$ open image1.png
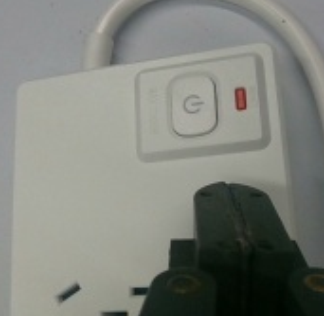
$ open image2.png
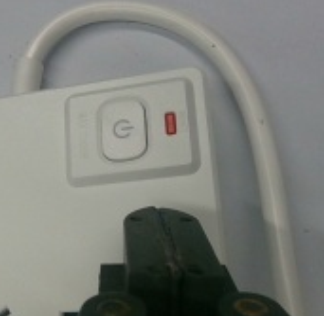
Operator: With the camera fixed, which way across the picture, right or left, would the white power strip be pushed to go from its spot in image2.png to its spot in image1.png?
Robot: Right.
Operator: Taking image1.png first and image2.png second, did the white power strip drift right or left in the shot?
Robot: Left.
